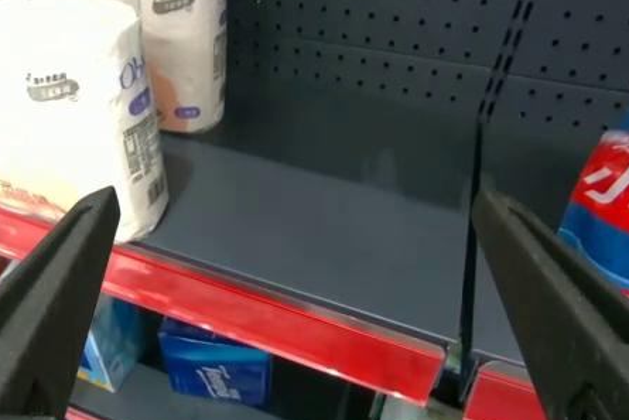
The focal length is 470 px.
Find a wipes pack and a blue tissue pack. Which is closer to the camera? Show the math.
Wipes pack: pixel (21, 40), depth ~ 24.7 cm
Blue tissue pack: pixel (219, 369), depth ~ 57.5 cm
Depths: 24.7 < 57.5
Closer: wipes pack
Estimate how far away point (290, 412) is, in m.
0.629
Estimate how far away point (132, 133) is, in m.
0.293
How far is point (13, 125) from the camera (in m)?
0.289
